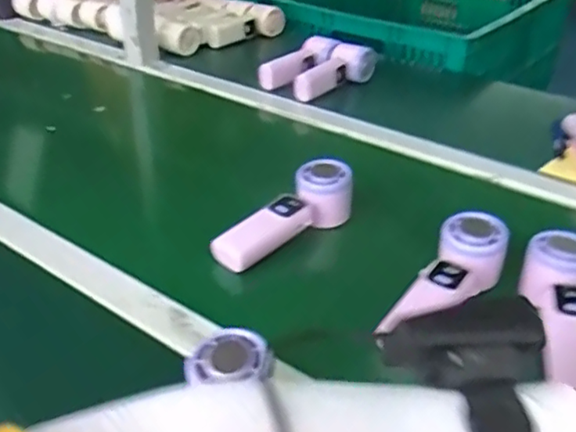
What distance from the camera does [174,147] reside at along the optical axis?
1.297 meters

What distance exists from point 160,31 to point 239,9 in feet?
0.662

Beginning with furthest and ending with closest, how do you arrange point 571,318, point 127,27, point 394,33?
point 394,33
point 127,27
point 571,318

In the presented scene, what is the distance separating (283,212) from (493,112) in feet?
2.297

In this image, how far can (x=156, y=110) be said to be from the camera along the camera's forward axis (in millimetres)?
1222

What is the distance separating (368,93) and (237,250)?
2.256 feet

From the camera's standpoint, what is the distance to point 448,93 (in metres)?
1.170

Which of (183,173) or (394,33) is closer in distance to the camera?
(394,33)

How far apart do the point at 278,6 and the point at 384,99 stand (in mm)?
284

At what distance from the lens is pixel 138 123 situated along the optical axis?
1.254 m

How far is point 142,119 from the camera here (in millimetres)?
1241

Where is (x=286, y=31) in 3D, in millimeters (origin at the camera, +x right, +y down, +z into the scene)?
(-2, -369, 1233)

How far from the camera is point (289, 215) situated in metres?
0.616

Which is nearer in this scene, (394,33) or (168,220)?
(394,33)

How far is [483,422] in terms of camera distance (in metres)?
0.263

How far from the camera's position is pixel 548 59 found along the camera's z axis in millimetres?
1571

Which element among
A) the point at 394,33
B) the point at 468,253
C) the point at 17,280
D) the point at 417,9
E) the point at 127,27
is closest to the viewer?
the point at 468,253

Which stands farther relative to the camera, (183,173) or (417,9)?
(417,9)

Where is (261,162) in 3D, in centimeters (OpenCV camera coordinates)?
(-5.6, -11.2, 128.4)

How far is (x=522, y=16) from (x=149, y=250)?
36.71 inches

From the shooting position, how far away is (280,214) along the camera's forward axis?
24.32 inches

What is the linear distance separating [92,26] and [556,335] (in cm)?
111.4

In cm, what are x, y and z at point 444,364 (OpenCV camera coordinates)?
(6.8, 6.4, 26.6)
